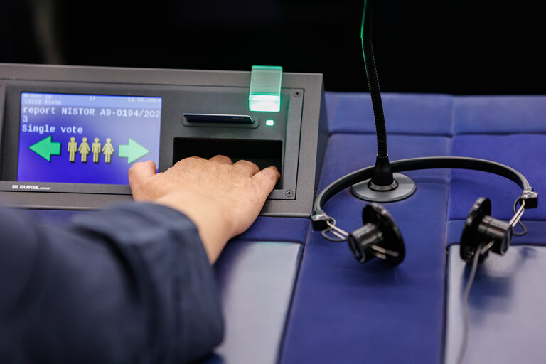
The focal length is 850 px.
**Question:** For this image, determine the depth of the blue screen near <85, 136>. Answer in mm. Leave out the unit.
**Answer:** 697

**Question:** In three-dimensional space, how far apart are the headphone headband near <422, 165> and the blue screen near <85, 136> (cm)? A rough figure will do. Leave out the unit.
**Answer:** 28

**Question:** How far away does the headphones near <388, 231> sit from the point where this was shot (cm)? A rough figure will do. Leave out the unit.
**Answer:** 56

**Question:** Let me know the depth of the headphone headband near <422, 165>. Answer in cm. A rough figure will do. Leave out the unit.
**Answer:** 69

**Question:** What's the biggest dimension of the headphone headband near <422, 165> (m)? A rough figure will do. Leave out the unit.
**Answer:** 0.16

